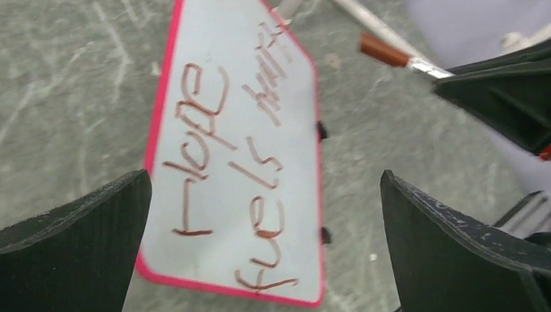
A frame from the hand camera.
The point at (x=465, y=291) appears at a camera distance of 8.2 centimeters.
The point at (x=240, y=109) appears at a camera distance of 38.7 centimeters.
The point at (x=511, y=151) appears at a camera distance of 79.2 centimeters.
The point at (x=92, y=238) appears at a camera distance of 10.5 centimeters.
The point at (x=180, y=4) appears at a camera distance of 33.7 centimeters.
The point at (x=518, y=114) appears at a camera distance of 27.3 centimeters.
